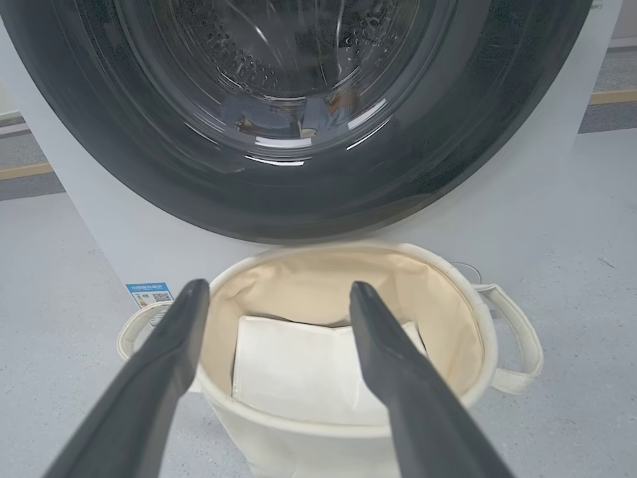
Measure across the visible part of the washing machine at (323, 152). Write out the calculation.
Real span ≈ 59.7 cm
Endpoints: (44, 152), (567, 152)
Apparent span = 567 - 44 = 523 px
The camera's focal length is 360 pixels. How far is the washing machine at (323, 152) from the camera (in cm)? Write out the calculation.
Depth = focal length * real span / apparent span = 360 * 59.7 / 523 = 41.1 cm
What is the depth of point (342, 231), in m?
0.418
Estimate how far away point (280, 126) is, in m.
0.422
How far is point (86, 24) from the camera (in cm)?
30.6
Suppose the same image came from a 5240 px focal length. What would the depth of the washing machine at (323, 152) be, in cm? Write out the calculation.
Depth = focal length * real span / apparent span = 5240 * 59.7 / 523 = 598.1 cm
